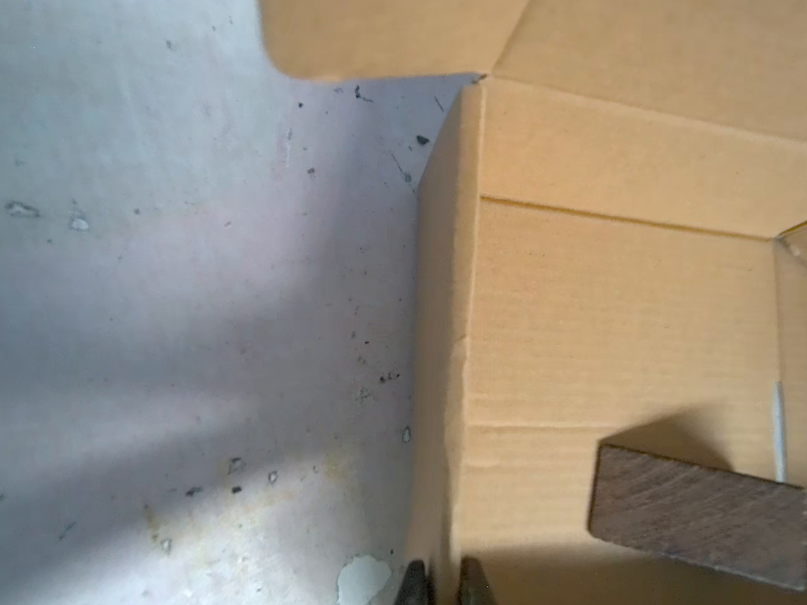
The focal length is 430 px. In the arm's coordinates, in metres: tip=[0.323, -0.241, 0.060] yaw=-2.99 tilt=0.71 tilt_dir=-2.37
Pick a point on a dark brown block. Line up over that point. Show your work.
Dark brown block: pixel (701, 528)
Spot straight below the gripper: (345, 494)
Error right in the image ~ 0.112 m
Error up in the image ~ -0.021 m
Image right, in the arm's axes = (cos(yaw), sin(yaw)) = (cos(-2.99), sin(-2.99)) = (-0.989, -0.151)
Image up, in the arm's axes = (-sin(yaw), cos(yaw)) = (0.151, -0.989)
Move = error right * image right + error up * image up = 0.112 * (-0.989, -0.151) + (-0.021) * (0.151, -0.989) = (-0.114, 0.004) m
Goal = tip + move = (0.323, -0.241) + (-0.114, 0.004) = (0.209, -0.237) m
Length of the move = sqrt((-0.114)**2 + 0.004**2) = 0.114 m
Lined up before the move (within 0.02 m)? 0.114 >= 0.02, so no
